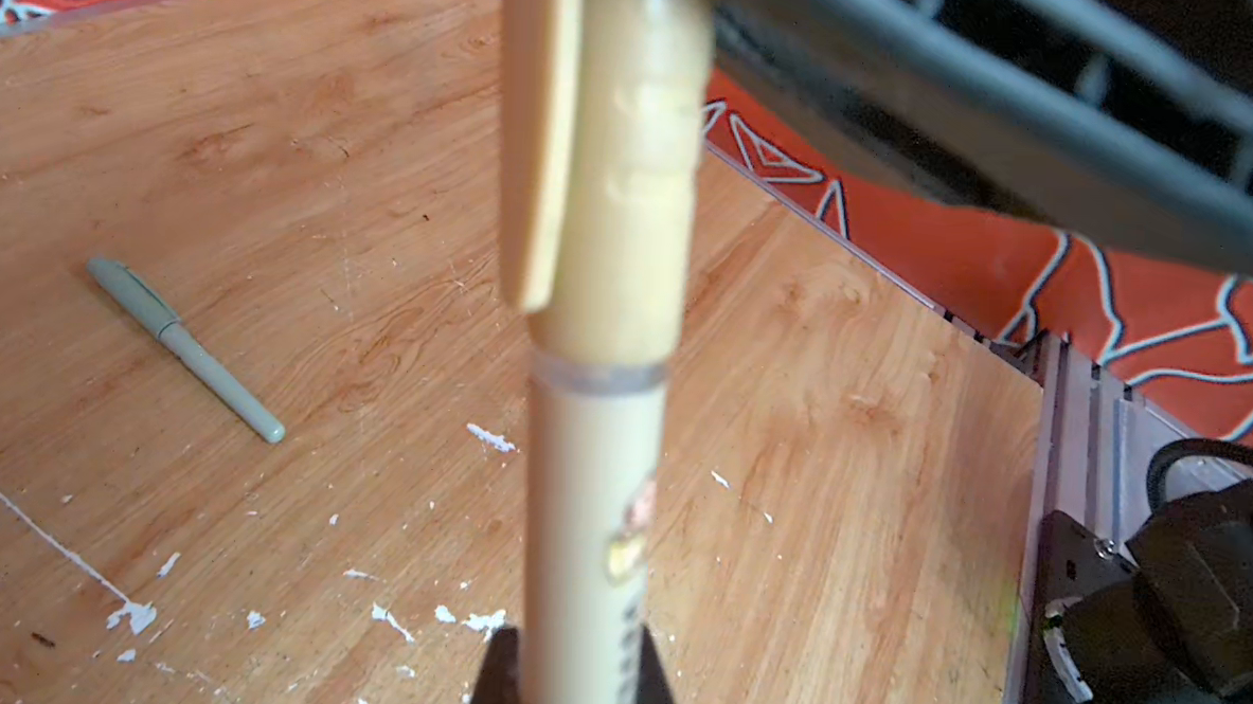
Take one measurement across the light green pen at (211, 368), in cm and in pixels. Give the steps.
Physical size: about 13.8 cm
Edges: (95, 259), (283, 436)
Apparent size = sqrt((283 - 95)^2 + (436 - 259)^2) = 258 px
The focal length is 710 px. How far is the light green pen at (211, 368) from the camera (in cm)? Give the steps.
Distance = focal length * physical size / apparent size = 710 * 13.8 / 258 = 38.0 cm
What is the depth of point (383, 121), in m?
0.543
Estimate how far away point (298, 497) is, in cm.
33.9
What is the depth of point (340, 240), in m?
0.452
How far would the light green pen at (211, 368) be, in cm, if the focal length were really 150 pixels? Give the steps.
Distance = focal length * physical size / apparent size = 150 * 13.8 / 258 = 8.0 cm
